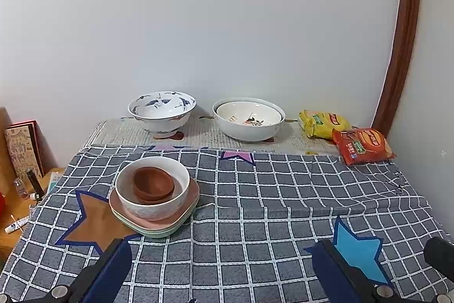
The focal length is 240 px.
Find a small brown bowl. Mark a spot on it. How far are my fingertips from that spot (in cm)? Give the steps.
Where the fingertips would meet: pixel (221, 238), depth ≈ 13.1 cm
Small brown bowl: pixel (153, 185), depth ≈ 39.7 cm
Ahead = object depth - fingertip depth = 39.7 - 13.1 = 26.6 cm
Right of the fingertips ≈ -11.7 cm
Down from the fingertips ≈ -1.9 cm
Straight-line distance = sqrt(ahead^2 + right^2 + down^2) = sqrt(26.6^2 + (-11.7)^2 + (-1.9)^2) = 29.1 cm
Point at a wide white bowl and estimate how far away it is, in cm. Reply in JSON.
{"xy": [248, 112], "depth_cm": 69.6}
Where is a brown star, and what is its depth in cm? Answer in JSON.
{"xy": [97, 225], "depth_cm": 36.8}
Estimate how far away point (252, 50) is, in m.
0.616
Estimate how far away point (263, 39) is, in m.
0.596
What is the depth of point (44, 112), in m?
0.643
